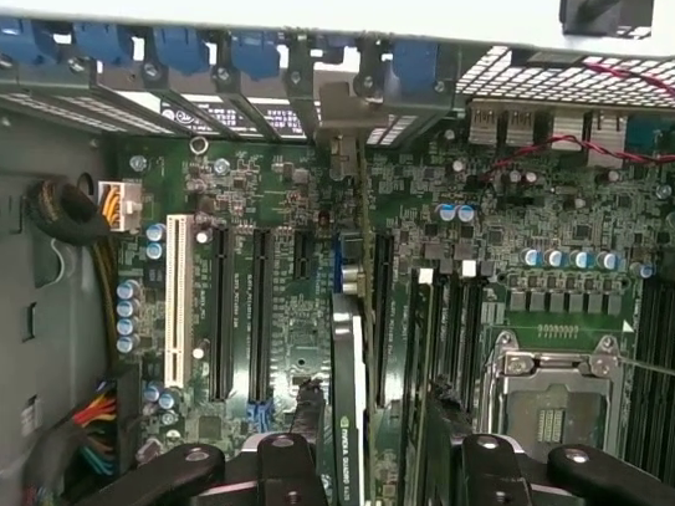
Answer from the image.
<question>Find the real distance, not the image one, between the gpu at (347, 381) and the processor socket at (552, 400). I need it in metres. Format: JSON</question>
<answer>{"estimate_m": 0.13}</answer>
<question>In this picture, how far from the camera is pixel (199, 387), in metres? Format: JSON</question>
<answer>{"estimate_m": 0.26}</answer>
<question>Estimate depth: the processor socket at (552, 400). I need it in metres. Format: JSON</question>
<answer>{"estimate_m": 0.26}</answer>
<question>Pixel (389, 321) is further than the gpu at (347, 381) by how much, in metres? Format: JSON</question>
<answer>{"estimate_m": 0.06}</answer>
<question>i need the depth for pixel (71, 437)
I need it in metres. Format: JSON</question>
<answer>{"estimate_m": 0.21}</answer>
